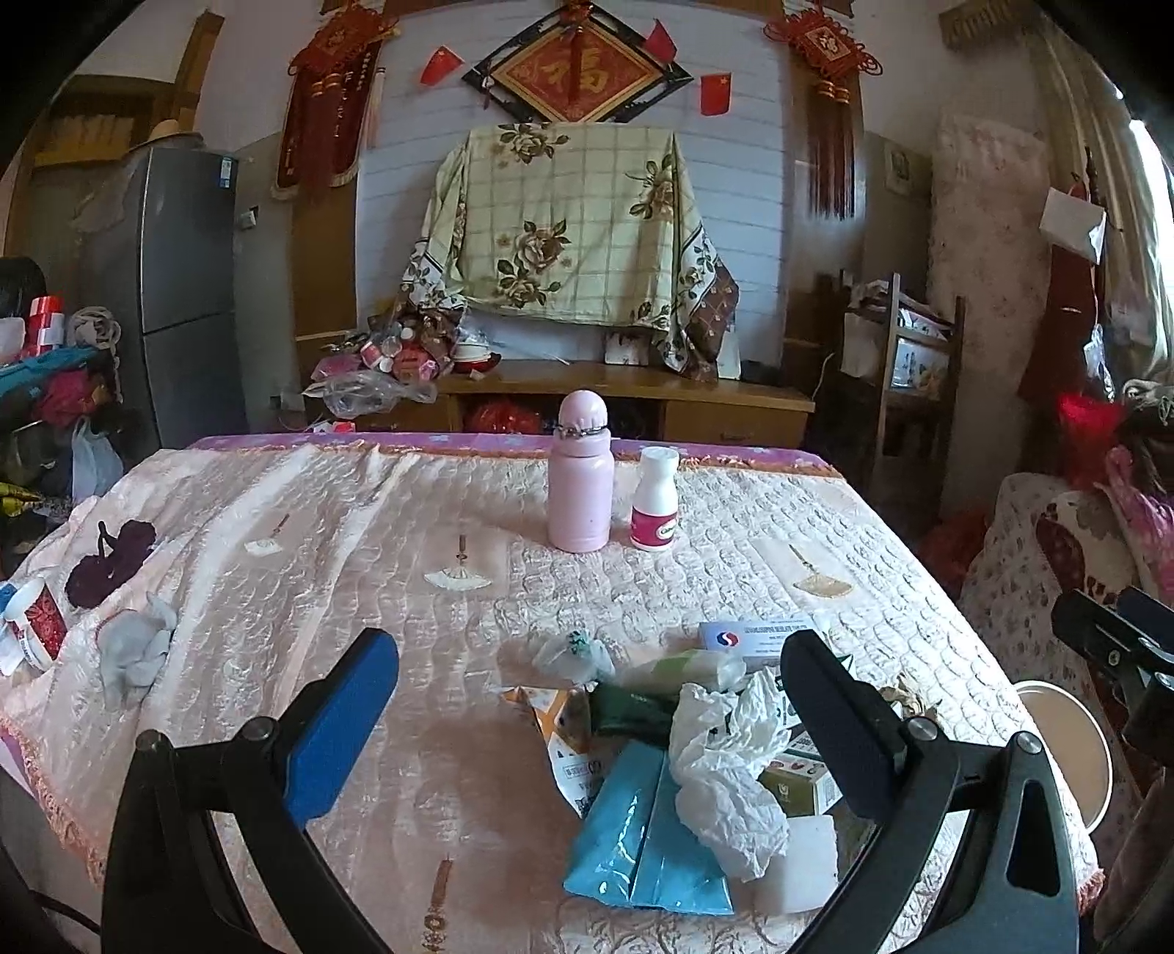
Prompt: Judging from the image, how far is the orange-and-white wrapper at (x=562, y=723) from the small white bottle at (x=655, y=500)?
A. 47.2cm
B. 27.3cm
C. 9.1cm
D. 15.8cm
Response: B

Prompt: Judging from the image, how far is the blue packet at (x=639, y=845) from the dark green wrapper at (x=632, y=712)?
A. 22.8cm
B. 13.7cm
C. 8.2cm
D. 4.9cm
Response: C

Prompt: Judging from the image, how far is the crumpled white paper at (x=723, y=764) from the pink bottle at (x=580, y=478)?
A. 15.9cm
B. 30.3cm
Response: B

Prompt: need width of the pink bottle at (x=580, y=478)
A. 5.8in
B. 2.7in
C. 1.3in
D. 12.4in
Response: B

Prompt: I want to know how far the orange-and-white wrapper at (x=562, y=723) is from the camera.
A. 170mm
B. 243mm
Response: B

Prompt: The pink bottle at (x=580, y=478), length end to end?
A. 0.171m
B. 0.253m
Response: A

